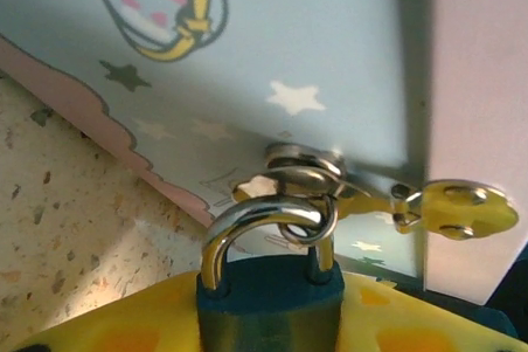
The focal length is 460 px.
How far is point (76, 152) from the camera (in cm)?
9.1
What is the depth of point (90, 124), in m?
0.08
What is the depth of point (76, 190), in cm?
9.2
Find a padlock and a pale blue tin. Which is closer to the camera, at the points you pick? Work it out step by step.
Padlock: pixel (266, 325), depth: about 7.1 cm
Pale blue tin: pixel (276, 4), depth: about 4.2 cm
Comparison: 4.2 < 7.1
Answer: pale blue tin
